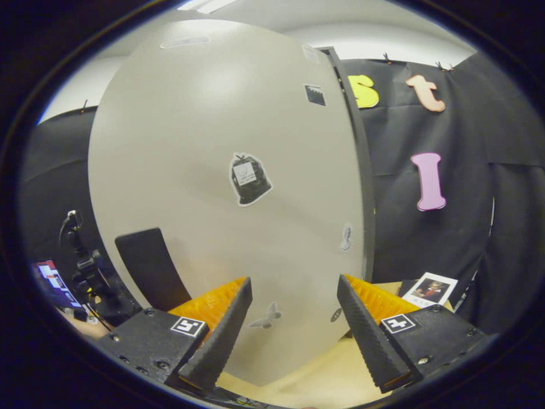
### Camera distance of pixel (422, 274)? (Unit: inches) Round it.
It's about 22 in away.

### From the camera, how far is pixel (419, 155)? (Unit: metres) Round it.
About 0.53 m.

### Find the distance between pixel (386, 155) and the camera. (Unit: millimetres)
Roughly 609 mm.

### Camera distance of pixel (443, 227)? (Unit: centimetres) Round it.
50 cm from the camera.

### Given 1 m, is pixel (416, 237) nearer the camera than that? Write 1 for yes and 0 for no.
1

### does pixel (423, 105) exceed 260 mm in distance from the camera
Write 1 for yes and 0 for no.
1

